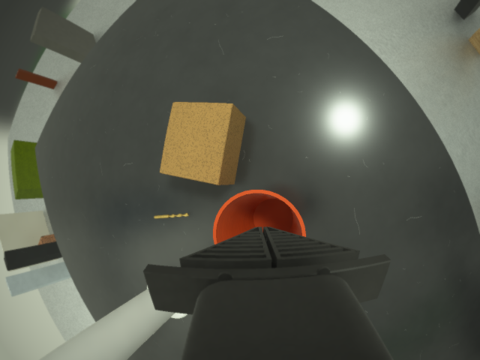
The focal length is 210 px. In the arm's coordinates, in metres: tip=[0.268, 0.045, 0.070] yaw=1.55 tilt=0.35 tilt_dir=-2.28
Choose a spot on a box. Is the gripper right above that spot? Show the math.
Box: pixel (203, 142)
Going straight down, the gripper lands at: (284, 204)
Error right in the image ≈ -0.084 m
Error up in the image ≈ 0.077 m
Image right, in the arm's axes = (cos(yaw), sin(yaw)) = (cos(1.55), sin(1.55)) = (0.021, 1.000)
Image up, in the arm's axes = (-sin(yaw), cos(yaw)) = (-1.000, 0.021)
Move = error right * image right + error up * image up = -0.084 * (0.021, 1.000) + 0.077 * (-1.000, 0.021) = (-0.079, -0.082) m
New position = tip + move = (0.268, 0.045) + (-0.079, -0.082) = (0.189, -0.037) m
Length of the move = sqrt((-0.079)^2 + (-0.082)^2) = 0.114 m
Lined up (within 0.02 m)? 0.114 >= 0.02, so no
